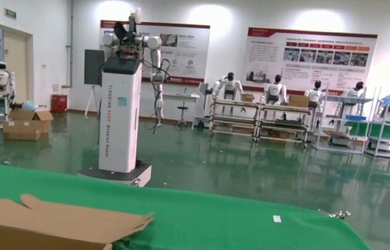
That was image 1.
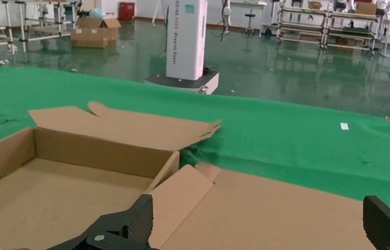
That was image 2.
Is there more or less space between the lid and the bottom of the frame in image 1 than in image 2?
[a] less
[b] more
[a] less
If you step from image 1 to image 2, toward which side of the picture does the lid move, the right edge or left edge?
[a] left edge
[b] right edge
[b] right edge
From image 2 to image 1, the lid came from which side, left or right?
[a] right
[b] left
[a] right
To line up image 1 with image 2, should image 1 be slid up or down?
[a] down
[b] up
[b] up
